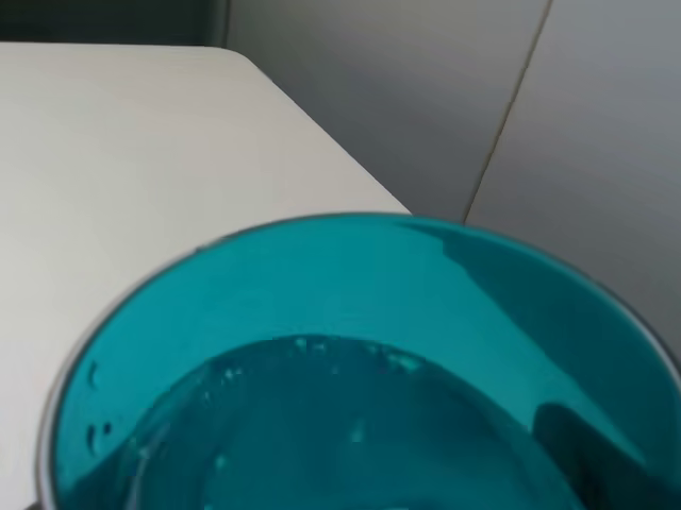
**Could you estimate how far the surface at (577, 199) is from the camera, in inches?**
It's about 18.6 inches away.

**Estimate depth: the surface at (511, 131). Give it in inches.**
Estimated at 19.4 inches.

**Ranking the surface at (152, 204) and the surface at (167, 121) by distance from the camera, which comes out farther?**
The surface at (167, 121) is farther.

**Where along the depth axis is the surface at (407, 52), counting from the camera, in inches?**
Estimated at 21.3 inches.

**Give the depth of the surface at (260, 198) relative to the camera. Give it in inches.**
I'd say 16.3 inches.

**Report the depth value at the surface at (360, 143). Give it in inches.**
The surface at (360, 143) sits about 24.2 inches away.

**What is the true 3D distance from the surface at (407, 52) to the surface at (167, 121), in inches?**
roughly 8.2 inches

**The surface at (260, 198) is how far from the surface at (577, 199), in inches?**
Roughly 9.0 inches.

